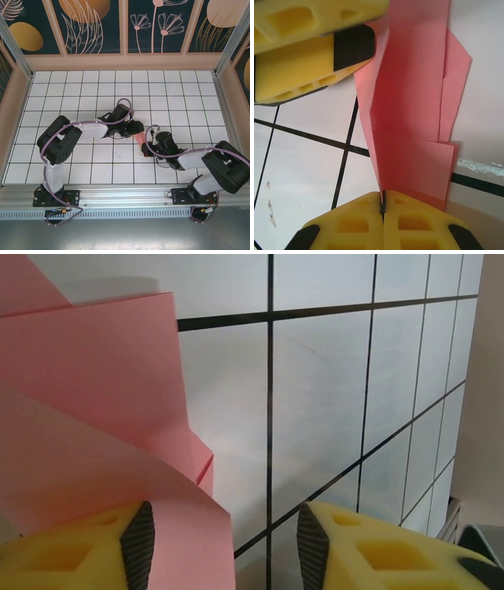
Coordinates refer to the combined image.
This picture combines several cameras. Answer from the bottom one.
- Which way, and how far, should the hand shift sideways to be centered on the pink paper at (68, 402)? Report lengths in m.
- 0.041 metres to the left
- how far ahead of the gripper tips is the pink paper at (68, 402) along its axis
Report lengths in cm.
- 1.3 centimetres
